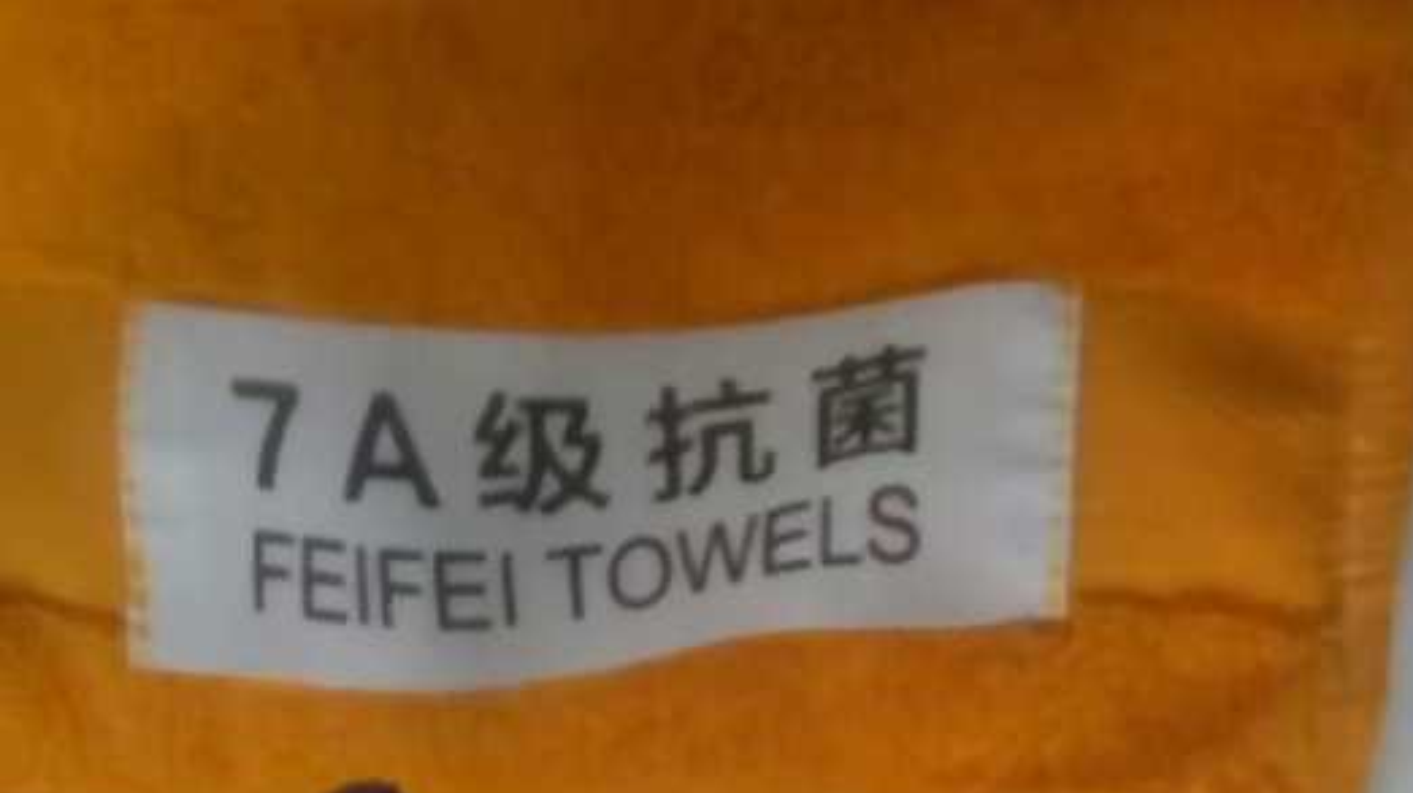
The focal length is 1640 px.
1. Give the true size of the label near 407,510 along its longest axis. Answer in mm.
80 mm
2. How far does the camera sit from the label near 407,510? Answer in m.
0.136 m
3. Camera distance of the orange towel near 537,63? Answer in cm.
13.0 cm
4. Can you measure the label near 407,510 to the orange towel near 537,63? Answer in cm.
3.8 cm
